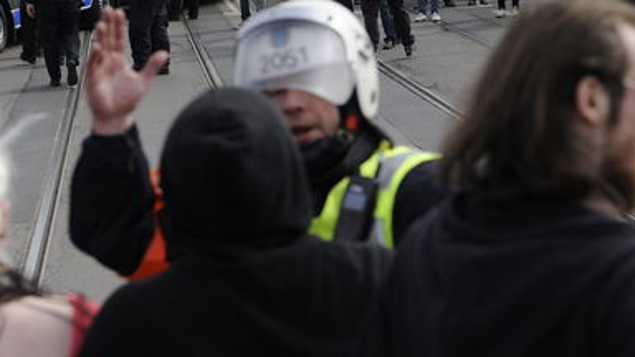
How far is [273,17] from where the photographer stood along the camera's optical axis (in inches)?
127

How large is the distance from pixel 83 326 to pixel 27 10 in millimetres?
14400

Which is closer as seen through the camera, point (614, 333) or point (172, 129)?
point (614, 333)

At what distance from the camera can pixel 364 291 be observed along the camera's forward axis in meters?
2.43

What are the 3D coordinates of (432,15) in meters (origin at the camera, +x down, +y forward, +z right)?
(-2.11, 21.32, 1.49)

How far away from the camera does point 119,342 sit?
94.3 inches

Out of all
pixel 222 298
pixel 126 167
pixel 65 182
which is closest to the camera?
pixel 222 298

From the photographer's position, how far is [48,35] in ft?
53.5

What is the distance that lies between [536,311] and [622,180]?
214mm

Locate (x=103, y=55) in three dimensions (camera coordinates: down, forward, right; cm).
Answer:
(-23, 304, -39)

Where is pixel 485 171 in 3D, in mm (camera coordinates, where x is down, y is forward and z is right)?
(-10, 2125, 217)

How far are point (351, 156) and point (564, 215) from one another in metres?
1.00

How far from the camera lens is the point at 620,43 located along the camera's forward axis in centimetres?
205

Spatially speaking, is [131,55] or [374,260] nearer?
[374,260]

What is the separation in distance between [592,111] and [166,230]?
0.91m

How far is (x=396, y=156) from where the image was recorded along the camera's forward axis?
2936mm

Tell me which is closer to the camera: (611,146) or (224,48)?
(611,146)

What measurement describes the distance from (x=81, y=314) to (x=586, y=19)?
97cm

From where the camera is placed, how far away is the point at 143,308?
7.86 feet

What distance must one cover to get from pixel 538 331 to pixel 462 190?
279 millimetres

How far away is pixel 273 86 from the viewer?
310cm

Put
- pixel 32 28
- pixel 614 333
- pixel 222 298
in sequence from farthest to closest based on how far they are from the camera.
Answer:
pixel 32 28, pixel 222 298, pixel 614 333

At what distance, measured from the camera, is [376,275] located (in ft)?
8.04
